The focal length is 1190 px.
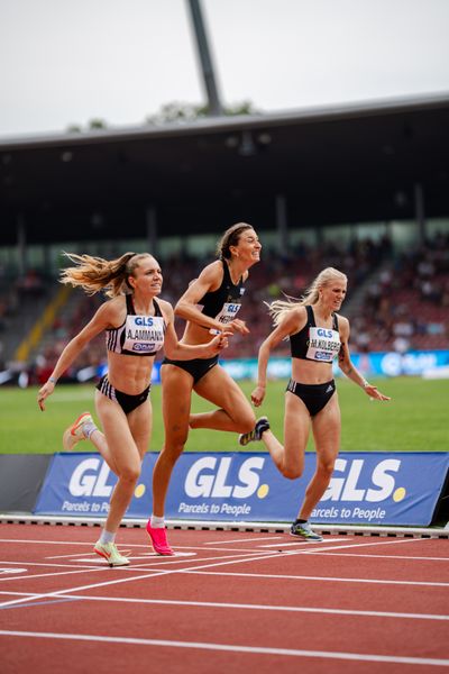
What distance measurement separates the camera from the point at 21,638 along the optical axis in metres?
6.42

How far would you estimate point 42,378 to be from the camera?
49000mm

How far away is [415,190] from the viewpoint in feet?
183

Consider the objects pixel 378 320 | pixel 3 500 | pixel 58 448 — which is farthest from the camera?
pixel 378 320

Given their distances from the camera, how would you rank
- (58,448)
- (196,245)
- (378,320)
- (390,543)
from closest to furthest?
(390,543)
(58,448)
(378,320)
(196,245)

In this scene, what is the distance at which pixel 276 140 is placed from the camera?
149 feet

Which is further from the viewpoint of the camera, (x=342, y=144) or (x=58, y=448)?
(x=342, y=144)

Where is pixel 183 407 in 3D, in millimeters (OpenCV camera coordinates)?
(-348, 596, 10109)

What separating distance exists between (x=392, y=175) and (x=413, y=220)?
703 cm

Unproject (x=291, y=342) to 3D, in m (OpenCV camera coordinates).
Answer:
(0.62, 0.05, 10.96)

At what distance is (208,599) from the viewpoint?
764 cm

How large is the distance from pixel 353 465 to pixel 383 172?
41.5 meters

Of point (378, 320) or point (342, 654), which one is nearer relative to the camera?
point (342, 654)

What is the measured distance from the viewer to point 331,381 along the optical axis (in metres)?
11.1

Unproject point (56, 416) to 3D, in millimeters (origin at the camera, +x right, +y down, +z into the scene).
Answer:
(-3960, 1867, 28078)

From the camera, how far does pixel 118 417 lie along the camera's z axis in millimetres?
9570

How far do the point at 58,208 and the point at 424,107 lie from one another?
83.9ft

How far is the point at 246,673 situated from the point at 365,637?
1.00 m

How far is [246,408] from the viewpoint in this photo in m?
10.2

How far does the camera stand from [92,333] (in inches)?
372

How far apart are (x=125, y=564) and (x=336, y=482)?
3343 millimetres

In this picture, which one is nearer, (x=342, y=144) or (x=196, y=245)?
(x=342, y=144)

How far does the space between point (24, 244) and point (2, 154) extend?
1751 centimetres
